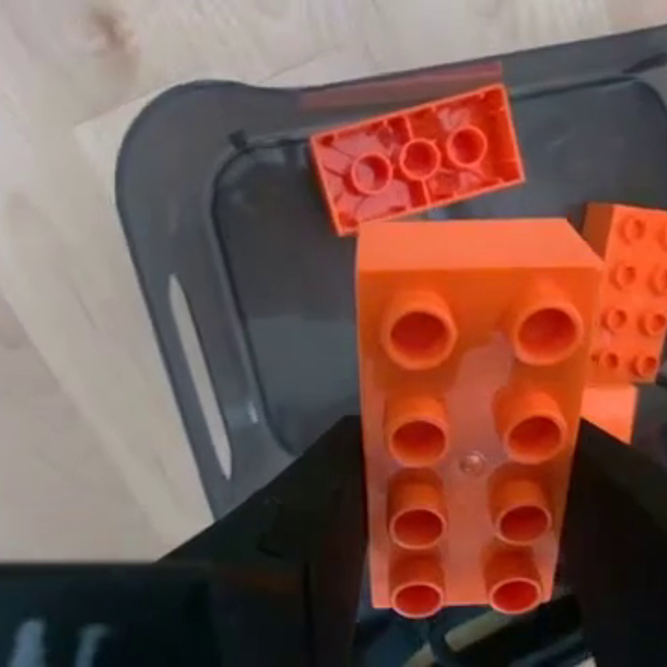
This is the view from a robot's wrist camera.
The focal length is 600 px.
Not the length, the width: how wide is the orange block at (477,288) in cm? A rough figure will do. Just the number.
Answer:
3
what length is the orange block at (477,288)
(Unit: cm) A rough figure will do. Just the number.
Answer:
6
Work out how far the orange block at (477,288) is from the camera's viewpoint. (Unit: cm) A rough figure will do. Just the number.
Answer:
7
